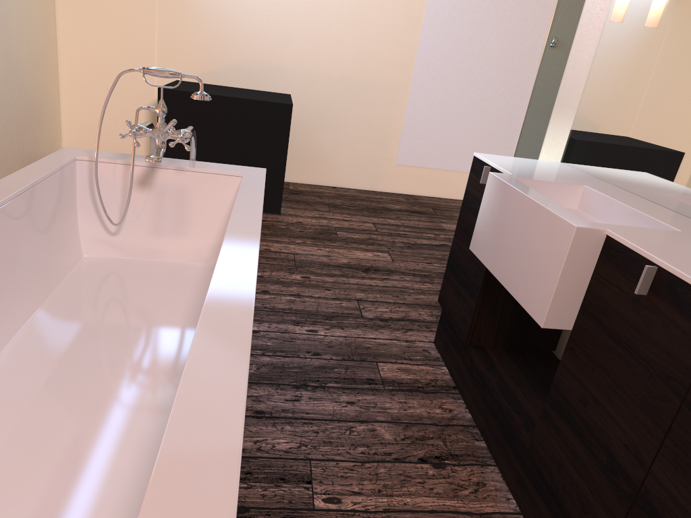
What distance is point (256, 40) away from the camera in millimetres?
4846

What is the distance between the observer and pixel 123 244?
2344 millimetres

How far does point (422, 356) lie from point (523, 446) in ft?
2.72

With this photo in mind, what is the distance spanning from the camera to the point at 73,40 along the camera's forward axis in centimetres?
470

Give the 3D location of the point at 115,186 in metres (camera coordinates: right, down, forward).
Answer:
(-0.89, -0.37, 2.31)

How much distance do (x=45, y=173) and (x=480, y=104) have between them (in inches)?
161

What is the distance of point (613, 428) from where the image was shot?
129 cm

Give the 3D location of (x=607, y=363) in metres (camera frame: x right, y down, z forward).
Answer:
(0.58, 0.18, 1.33)

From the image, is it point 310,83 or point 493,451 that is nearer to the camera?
point 493,451

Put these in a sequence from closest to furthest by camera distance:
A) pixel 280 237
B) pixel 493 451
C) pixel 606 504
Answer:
1. pixel 606 504
2. pixel 493 451
3. pixel 280 237

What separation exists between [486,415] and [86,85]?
4.32m

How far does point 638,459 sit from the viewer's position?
3.97 ft

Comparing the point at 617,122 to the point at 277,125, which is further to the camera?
the point at 277,125

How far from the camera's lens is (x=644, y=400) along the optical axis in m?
1.20

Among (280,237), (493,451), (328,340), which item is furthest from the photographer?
(280,237)

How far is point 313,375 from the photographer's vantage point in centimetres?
228

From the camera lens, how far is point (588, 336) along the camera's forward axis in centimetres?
142

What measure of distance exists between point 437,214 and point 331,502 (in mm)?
3529

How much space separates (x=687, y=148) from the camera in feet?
5.50

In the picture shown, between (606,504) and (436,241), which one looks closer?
(606,504)

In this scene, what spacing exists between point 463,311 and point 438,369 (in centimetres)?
32

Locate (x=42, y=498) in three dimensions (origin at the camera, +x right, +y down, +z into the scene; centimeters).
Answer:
(-59, 42, 116)

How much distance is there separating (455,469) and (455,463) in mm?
29
